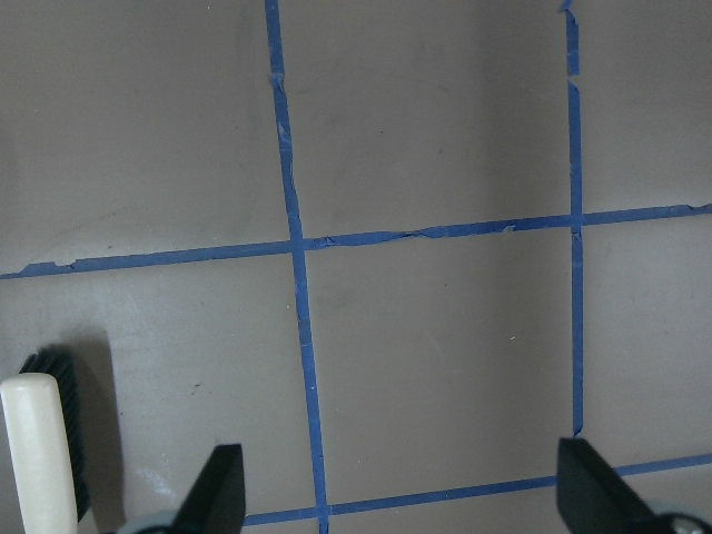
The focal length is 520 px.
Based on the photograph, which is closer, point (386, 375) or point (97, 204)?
point (97, 204)

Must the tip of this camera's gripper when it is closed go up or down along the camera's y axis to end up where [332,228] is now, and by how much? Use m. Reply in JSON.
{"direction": "up", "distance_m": 0.089}

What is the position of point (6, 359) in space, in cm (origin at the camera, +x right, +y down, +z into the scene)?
(-28.4, 7.5, 41.6)

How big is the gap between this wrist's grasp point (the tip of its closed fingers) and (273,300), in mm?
281

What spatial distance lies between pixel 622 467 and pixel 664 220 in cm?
23.1

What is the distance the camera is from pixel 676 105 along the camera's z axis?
0.432m

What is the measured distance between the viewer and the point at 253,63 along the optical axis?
0.396 meters

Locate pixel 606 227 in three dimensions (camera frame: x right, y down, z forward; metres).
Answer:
(0.213, -0.034, 0.443)

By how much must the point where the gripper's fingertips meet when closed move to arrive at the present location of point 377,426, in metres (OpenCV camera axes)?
(0.005, 0.082, 0.293)

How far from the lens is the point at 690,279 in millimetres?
458

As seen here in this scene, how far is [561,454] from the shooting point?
0.465ft

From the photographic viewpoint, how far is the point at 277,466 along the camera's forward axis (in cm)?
45.0

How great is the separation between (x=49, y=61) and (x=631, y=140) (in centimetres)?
46.4

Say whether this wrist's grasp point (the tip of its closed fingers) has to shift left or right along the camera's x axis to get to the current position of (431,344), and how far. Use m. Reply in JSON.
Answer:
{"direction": "right", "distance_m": 0.051}

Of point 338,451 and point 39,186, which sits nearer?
point 39,186

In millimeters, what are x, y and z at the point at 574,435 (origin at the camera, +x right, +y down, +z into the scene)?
(197, 154, 471)

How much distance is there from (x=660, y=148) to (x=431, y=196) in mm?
200

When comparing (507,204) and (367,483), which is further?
(367,483)

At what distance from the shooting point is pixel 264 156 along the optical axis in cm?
40.8

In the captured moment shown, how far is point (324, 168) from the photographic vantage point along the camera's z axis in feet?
1.358

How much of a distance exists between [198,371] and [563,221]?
1.087 ft

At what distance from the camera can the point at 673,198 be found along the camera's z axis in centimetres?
44.4

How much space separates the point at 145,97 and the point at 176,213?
9.0 centimetres

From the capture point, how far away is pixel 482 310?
44.5 centimetres

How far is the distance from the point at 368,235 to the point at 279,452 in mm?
203
